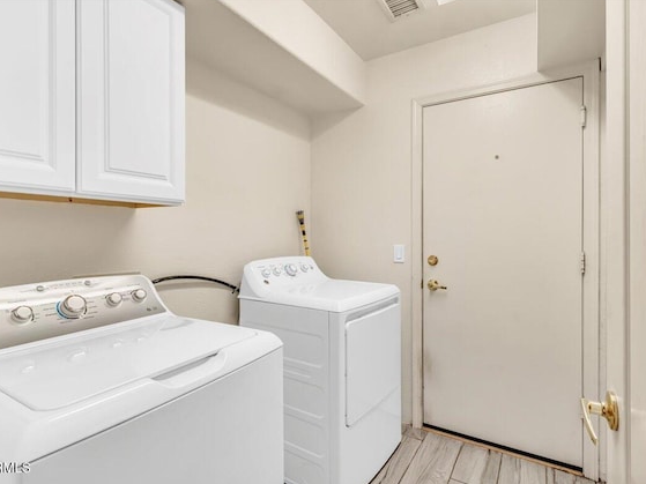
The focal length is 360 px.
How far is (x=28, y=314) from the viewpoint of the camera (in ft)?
3.33

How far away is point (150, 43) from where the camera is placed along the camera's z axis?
4.21ft

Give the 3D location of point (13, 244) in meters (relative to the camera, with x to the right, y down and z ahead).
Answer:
(-1.07, 0.01, 1.22)

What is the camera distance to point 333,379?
64.1 inches

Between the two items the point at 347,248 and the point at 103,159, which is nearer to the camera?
the point at 103,159

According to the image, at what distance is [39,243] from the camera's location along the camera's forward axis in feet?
4.23

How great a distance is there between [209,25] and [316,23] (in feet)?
2.29

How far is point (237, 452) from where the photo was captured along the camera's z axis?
95cm

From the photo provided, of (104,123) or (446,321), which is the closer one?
(104,123)

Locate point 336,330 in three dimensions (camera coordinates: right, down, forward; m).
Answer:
(0.06, 0.40, 1.62)

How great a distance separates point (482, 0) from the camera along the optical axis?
1.95 metres

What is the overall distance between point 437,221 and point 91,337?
6.47 ft

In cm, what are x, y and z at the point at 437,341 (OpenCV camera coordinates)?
(74, 65, 235)

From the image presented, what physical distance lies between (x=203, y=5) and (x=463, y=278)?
6.51 feet

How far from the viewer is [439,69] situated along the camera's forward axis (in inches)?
91.5

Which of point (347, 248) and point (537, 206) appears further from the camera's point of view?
point (347, 248)

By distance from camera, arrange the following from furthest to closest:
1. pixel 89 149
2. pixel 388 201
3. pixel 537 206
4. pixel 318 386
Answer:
pixel 388 201
pixel 537 206
pixel 318 386
pixel 89 149

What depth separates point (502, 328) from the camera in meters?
2.16

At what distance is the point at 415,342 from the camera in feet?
7.87

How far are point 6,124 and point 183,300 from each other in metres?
1.09

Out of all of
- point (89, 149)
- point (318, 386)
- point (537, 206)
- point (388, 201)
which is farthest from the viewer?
point (388, 201)

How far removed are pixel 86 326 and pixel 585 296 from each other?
2.31 metres

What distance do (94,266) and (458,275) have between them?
1.98m
